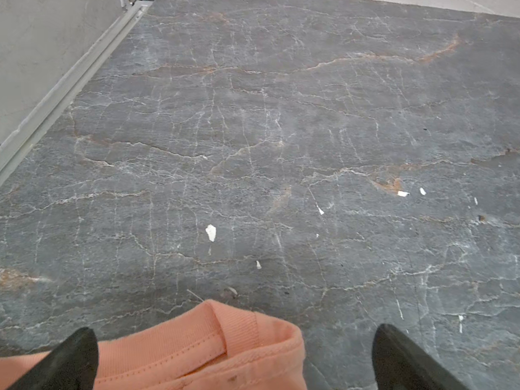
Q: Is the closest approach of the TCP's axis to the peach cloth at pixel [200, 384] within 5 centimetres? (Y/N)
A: Y
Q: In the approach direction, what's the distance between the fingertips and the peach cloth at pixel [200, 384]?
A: Around 7 millimetres
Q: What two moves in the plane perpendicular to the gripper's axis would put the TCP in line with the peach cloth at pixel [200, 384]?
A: Left: 13 millimetres; down: 29 millimetres
